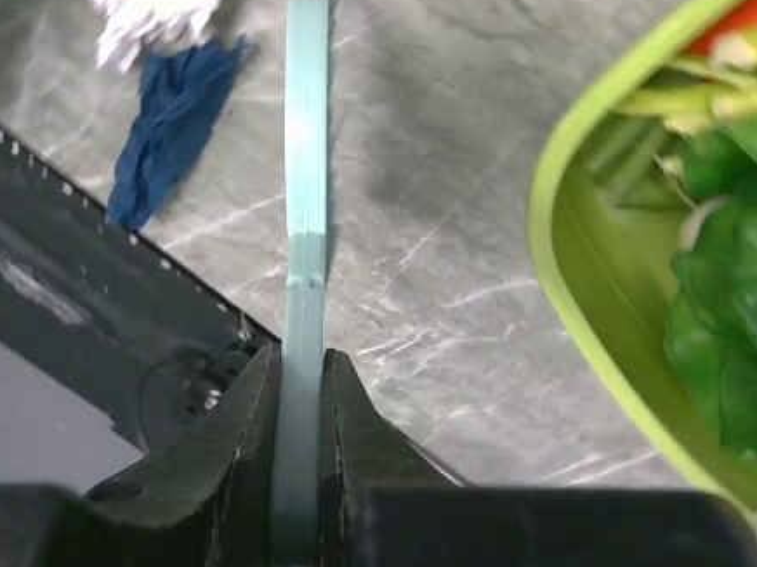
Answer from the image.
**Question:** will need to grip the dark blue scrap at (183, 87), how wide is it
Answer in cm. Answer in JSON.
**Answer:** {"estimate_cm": 3.4}

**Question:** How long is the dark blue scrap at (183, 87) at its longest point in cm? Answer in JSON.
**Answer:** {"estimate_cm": 9.3}

